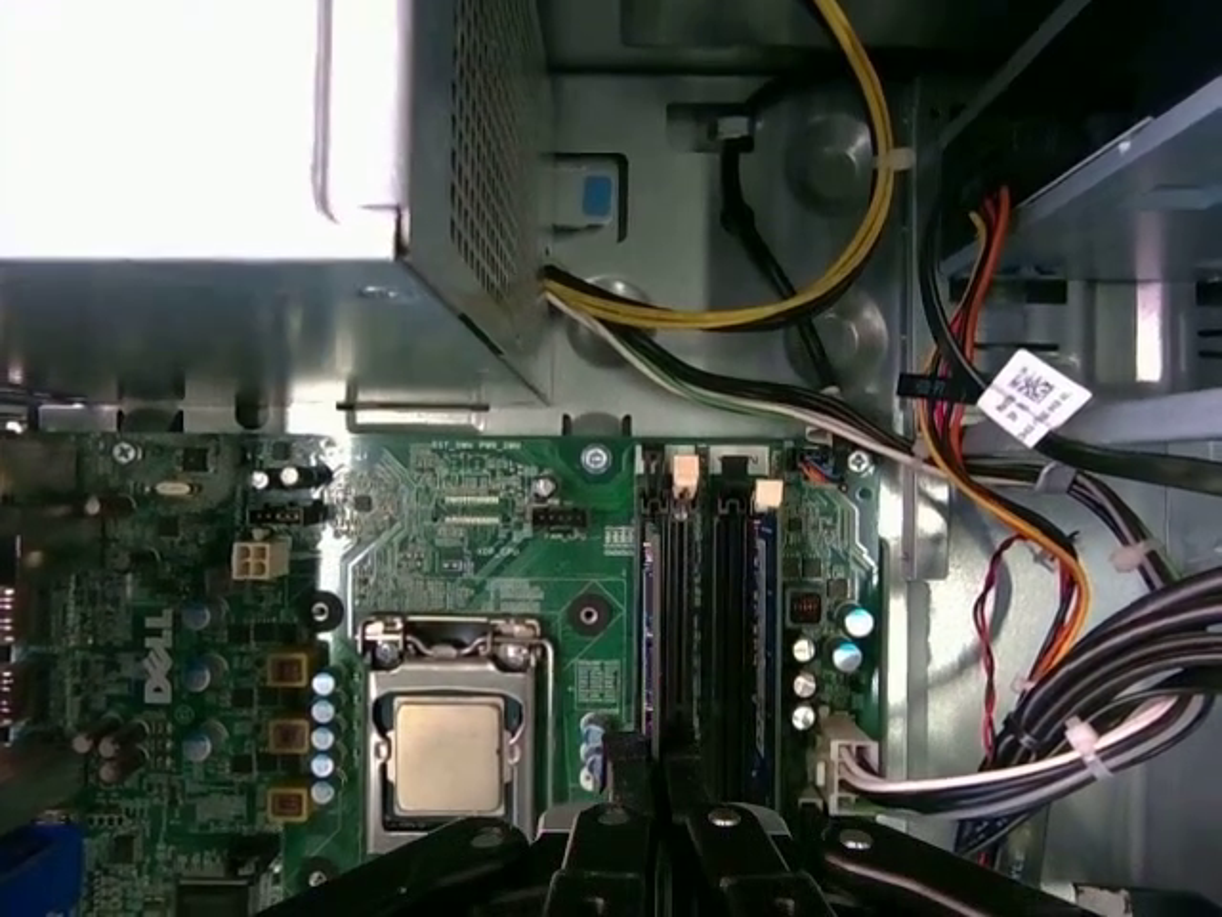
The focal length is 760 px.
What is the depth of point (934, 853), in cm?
9.9
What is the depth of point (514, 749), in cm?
20.4
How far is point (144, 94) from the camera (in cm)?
6.9
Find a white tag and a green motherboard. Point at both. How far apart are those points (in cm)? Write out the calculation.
White tag: at (1028, 400), depth ≈ 13.1 cm
Green motherboard: at (308, 650), depth ≈ 20.5 cm
Difference in the image plane ≈ 16.6 cm
Depth difference = 20.5 − 13.1 = 7.4 cm
Straight-line distance = √(difference in the image plane² + depth difference²) = √(16.6² + 7.4²) = 18.2 cm
